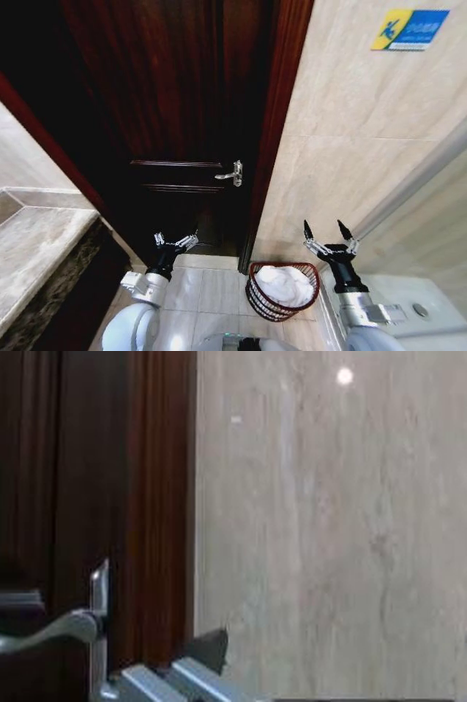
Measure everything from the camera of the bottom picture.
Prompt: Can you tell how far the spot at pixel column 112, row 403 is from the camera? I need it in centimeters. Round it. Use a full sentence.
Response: From where the picture was taken, the spot at pixel column 112, row 403 is about 56 cm away.

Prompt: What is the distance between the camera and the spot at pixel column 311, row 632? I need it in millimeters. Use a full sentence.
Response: From the lens, the spot at pixel column 311, row 632 is about 404 mm away.

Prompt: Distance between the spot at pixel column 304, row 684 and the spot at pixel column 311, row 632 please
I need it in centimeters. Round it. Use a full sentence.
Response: Measured in 3D, the distance from the spot at pixel column 304, row 684 to the spot at pixel column 311, row 632 is 3 cm.

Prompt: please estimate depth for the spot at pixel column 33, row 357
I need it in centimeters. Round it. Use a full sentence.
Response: The spot at pixel column 33, row 357 appears at a camera distance of 58 cm.

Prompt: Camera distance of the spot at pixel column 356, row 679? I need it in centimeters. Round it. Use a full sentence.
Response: From the lens, the spot at pixel column 356, row 679 is about 39 cm away.

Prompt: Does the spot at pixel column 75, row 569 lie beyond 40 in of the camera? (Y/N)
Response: N

